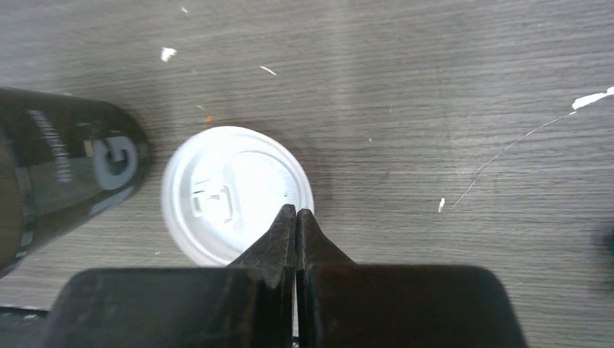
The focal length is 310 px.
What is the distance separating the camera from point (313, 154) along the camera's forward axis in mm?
185

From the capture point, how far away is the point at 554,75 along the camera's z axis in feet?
0.496

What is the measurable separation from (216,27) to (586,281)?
0.250 m

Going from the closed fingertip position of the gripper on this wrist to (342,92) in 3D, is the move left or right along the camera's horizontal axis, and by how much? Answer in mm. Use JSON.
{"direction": "right", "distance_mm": 25}

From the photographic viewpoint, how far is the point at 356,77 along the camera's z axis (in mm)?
171

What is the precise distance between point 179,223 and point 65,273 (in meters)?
0.138

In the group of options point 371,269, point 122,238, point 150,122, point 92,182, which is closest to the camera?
point 371,269

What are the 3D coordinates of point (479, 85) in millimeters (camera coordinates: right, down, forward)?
(90, -47, 159)

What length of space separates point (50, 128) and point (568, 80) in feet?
0.780

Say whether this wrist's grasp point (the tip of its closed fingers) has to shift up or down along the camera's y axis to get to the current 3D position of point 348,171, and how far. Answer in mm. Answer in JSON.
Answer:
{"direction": "up", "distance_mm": 22}

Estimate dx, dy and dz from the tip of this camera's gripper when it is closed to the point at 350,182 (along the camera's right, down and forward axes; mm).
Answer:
(31, -15, 35)

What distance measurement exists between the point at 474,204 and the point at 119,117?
0.687ft

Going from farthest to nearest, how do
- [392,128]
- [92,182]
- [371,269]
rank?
1. [392,128]
2. [92,182]
3. [371,269]

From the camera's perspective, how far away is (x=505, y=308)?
32 mm

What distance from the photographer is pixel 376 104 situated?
172 millimetres

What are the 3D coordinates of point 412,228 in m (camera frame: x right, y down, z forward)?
(0.064, 0.030, 0.182)

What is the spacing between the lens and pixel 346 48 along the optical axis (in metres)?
0.169

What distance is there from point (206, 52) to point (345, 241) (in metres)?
0.141

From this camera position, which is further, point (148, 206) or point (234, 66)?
point (148, 206)

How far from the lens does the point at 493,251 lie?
0.175 m

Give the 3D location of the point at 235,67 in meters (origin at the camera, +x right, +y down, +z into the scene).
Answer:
(-0.040, -0.065, 0.184)

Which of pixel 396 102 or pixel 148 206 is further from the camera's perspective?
pixel 148 206

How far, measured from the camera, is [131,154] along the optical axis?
180 millimetres

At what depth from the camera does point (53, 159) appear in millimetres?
127

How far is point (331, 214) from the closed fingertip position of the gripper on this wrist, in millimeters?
46

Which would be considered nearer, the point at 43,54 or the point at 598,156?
the point at 598,156

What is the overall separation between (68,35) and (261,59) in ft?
0.439
